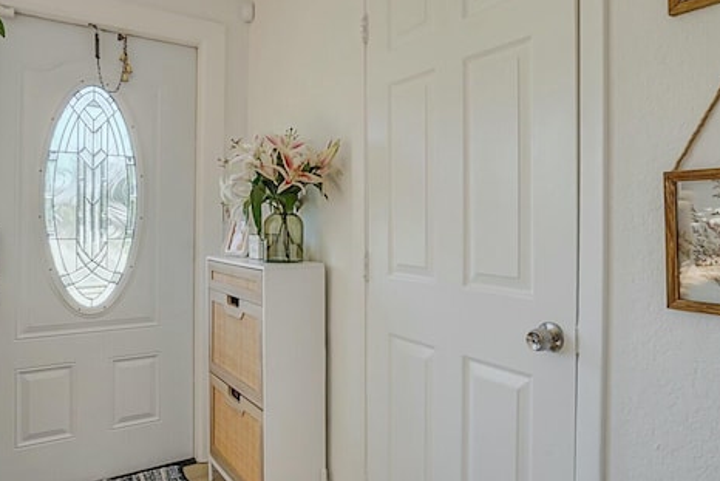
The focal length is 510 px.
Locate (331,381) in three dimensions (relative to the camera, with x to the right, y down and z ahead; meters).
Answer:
(-0.11, 0.55, 2.03)

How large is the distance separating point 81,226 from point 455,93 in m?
1.83

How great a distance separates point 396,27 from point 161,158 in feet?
4.70

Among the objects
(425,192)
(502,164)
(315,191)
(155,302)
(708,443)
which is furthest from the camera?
(155,302)

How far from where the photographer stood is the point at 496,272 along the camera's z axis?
4.45ft

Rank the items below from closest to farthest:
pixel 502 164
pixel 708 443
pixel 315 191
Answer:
pixel 708 443 < pixel 502 164 < pixel 315 191

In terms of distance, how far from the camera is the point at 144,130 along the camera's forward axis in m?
2.48

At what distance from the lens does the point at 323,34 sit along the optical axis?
2051 millimetres

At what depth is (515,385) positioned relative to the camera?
1.31 meters

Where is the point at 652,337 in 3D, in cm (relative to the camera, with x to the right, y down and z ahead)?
(58, 19, 103)

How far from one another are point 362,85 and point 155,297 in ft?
4.91

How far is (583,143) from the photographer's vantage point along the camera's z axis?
113cm

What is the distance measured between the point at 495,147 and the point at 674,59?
46 centimetres

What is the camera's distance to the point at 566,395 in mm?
1186

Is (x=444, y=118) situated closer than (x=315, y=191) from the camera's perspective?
Yes

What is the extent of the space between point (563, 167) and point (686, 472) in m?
0.65

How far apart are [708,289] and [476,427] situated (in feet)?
2.35

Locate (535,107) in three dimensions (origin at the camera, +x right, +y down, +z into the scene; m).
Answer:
(0.43, -0.33, 1.24)

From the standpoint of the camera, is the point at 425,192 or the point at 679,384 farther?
the point at 425,192

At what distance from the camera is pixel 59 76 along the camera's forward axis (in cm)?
228

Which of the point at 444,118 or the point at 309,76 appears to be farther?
the point at 309,76

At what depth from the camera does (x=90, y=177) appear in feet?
7.76

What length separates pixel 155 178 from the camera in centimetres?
251
